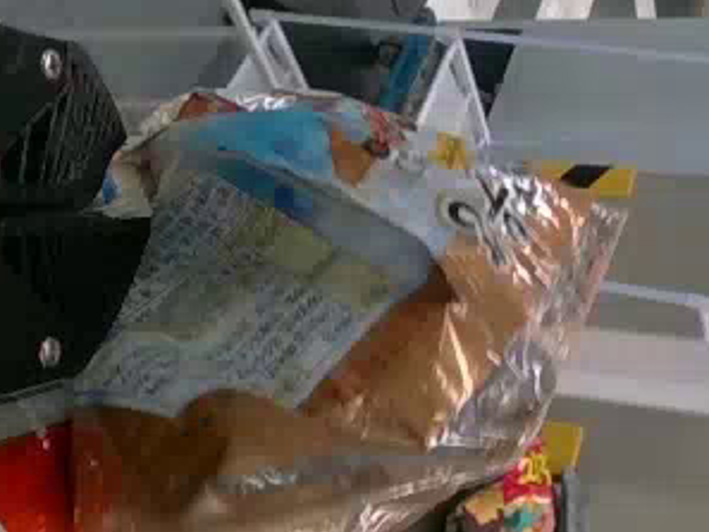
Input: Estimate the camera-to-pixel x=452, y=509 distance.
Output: approx. 1.15 m
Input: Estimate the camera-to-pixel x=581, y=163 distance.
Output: approx. 1.99 m
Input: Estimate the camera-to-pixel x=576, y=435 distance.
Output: approx. 1.55 m
